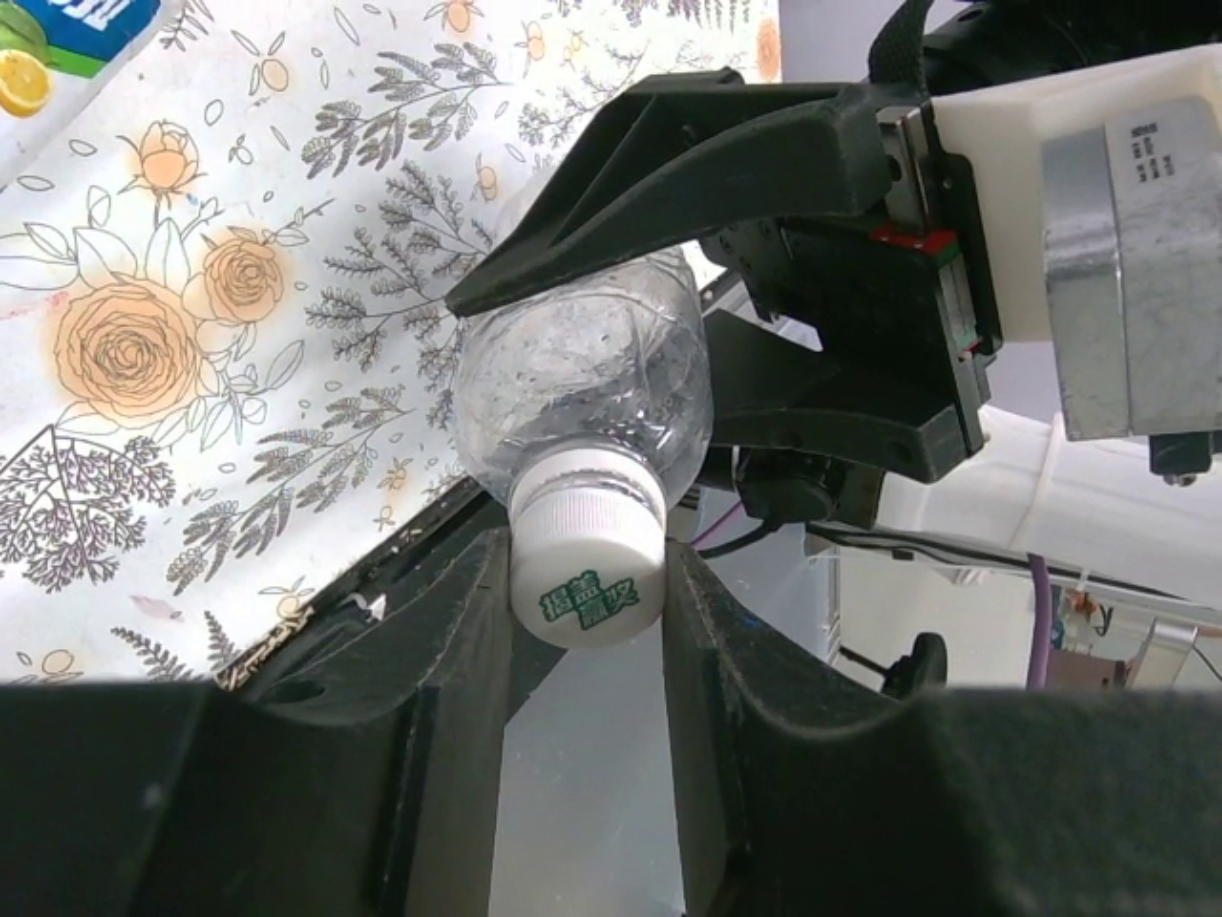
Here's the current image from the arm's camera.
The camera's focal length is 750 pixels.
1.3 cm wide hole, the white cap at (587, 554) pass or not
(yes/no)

No

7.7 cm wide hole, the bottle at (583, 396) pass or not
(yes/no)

Yes

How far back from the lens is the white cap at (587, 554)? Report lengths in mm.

129 mm

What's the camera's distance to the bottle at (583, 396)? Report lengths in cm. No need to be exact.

16 cm

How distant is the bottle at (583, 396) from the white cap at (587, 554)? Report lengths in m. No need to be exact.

0.04 m

